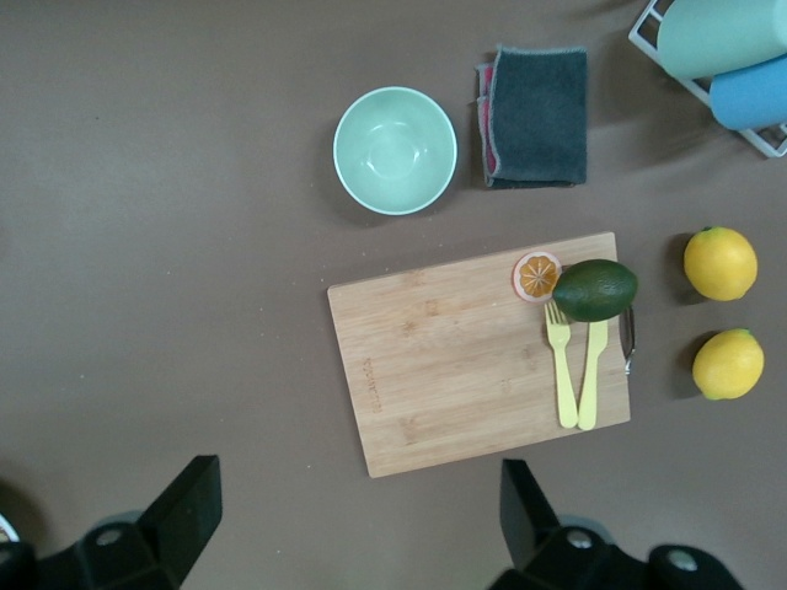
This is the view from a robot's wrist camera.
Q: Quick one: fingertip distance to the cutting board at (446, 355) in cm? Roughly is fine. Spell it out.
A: thirty-nine centimetres
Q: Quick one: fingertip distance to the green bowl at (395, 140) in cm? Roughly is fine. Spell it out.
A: forty centimetres
